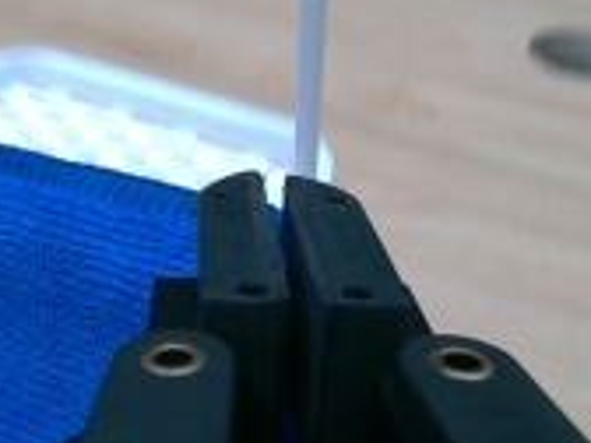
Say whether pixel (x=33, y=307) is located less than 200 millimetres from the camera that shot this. yep
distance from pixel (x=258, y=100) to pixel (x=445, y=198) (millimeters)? 99 millimetres
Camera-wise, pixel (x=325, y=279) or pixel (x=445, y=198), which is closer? pixel (x=325, y=279)
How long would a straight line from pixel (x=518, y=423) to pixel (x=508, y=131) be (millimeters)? 279 millimetres
